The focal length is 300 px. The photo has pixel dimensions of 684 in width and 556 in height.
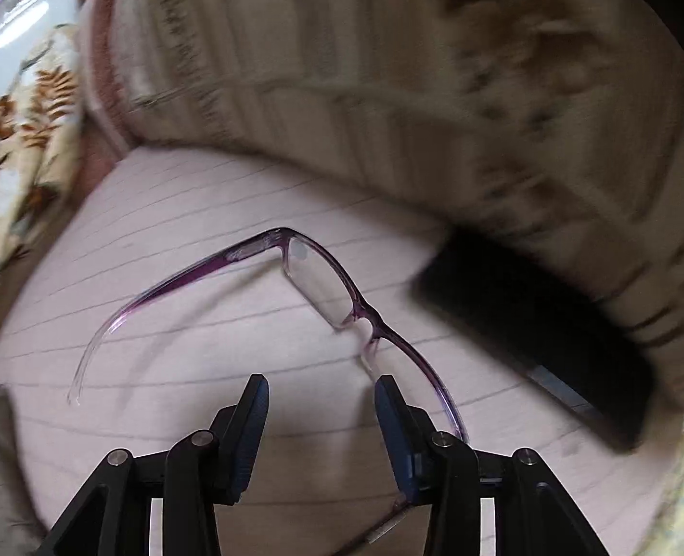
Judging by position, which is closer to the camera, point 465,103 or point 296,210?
point 465,103

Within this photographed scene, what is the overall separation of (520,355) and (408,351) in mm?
56

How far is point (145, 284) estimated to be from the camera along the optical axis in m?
0.187

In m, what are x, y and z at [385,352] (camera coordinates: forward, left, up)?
(0.139, -0.021, -0.036)

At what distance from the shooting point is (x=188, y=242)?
20.3 centimetres

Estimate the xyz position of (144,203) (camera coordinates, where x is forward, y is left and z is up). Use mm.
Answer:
(251, 203, 83)

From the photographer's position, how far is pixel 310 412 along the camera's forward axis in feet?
0.417

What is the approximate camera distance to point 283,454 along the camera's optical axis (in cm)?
11.7

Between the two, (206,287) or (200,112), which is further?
(200,112)

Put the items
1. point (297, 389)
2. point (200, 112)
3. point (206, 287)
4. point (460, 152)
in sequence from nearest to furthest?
1. point (460, 152)
2. point (297, 389)
3. point (206, 287)
4. point (200, 112)

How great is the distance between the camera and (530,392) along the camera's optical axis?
4.58 inches

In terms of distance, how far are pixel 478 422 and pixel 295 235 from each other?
15.1cm

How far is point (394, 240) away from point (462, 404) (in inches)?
3.96

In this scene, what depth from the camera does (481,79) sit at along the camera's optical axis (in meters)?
0.079

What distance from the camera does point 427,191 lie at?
0.147 m

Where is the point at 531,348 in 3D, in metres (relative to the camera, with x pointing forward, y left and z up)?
(0.118, -0.092, -0.031)

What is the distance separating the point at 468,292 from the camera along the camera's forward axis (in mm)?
140

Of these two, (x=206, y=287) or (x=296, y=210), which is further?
(x=296, y=210)

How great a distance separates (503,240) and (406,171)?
61mm

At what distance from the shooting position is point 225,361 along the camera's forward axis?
14.6 centimetres

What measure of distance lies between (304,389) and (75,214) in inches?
16.88

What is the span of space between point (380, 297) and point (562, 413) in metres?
0.119

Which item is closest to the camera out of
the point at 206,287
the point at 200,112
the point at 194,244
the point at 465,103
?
the point at 465,103
